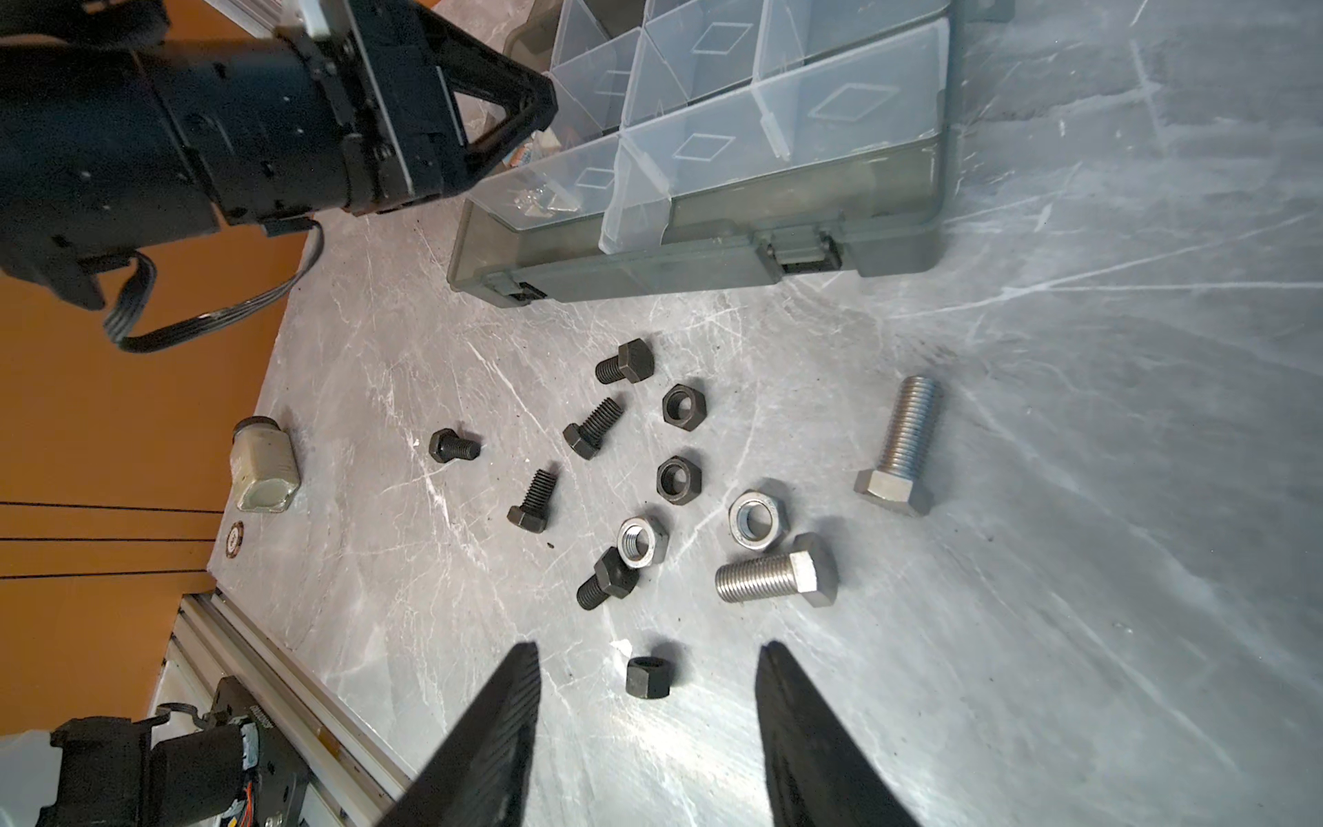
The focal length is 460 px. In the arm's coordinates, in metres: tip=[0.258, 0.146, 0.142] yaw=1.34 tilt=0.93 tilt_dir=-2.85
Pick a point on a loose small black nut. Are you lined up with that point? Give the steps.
Loose small black nut: at (647, 678)
Spot straight below the gripper: (809, 608)
Offset right in the picture ≈ -0.070 m
Offset up in the picture ≈ -0.030 m
Picture right, in the arm's axes = (cos(yaw), sin(yaw)) = (cos(1.34), sin(1.34)) = (0.229, 0.973)
Picture up, in the arm's axes = (-sin(yaw), cos(yaw)) = (-0.973, 0.229)
Move = offset right · picture right + offset up · picture up = -0.070 · (0.229, 0.973) + (-0.030) · (-0.973, 0.229) = (0.013, -0.075) m
Target = tip + move = (0.258, 0.146) + (0.013, -0.075) = (0.271, 0.071) m
Distance to move = √(0.013² + (-0.075)²) = 0.076 m
Lined up (within 0.02 m)? 0.076 ≥ 0.02, so no
